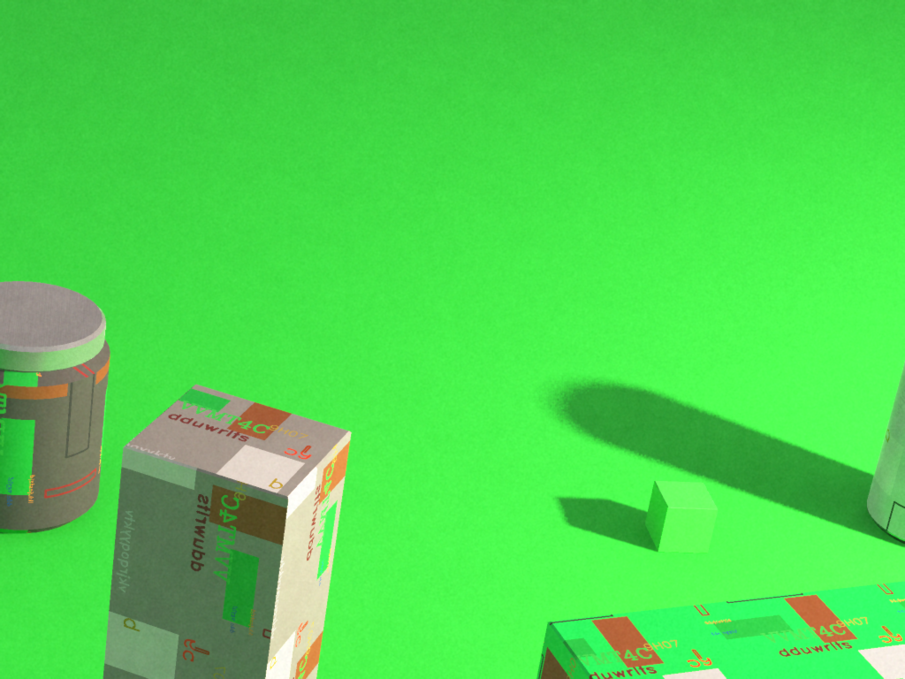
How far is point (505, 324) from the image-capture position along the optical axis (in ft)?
4.661

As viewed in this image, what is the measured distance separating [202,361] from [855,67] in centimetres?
101.3

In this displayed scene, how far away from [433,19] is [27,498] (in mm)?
1048

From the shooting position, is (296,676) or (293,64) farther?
(293,64)

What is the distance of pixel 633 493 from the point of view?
123.3cm

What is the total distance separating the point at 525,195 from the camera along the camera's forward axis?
1.642 m

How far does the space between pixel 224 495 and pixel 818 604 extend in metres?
0.227

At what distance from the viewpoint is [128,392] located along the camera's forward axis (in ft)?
4.115

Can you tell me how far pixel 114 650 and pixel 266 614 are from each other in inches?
2.95

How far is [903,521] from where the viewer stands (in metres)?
1.217

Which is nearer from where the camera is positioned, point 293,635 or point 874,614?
point 874,614

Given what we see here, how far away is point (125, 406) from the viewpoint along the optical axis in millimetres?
1238

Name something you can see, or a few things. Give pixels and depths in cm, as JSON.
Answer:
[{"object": "block", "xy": [680, 516], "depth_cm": 116.7}]

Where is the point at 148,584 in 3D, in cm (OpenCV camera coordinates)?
(-12.1, 9.7, 81.9)

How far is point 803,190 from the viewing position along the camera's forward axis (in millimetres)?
1747

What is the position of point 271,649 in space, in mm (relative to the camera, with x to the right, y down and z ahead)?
(-71, 122, 813)

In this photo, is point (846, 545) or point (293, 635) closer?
point (293, 635)

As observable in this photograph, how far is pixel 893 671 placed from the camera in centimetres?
72.4
